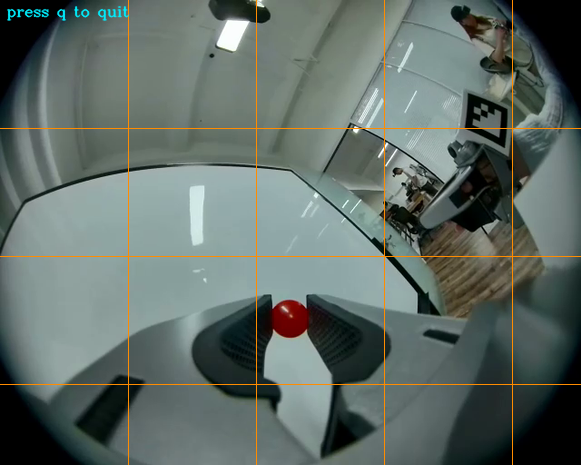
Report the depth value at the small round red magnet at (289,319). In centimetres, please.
It's 9 cm away.

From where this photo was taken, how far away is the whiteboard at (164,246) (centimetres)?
19 cm or so.

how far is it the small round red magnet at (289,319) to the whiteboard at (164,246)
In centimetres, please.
Best guess: 24 cm.

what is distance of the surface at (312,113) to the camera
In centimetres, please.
189 cm, roughly.

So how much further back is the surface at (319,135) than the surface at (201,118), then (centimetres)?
By about 65 cm.

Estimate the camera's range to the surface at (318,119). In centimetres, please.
I'd estimate 188 cm.

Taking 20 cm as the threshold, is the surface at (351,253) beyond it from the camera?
yes

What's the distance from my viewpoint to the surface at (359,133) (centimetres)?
Looks like 220 cm.

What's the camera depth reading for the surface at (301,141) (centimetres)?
Maybe 221 cm.

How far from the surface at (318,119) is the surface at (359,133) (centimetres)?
It's about 98 cm.

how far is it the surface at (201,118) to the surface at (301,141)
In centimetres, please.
I'd say 165 cm.

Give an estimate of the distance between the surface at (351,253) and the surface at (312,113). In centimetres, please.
Just about 255 cm.

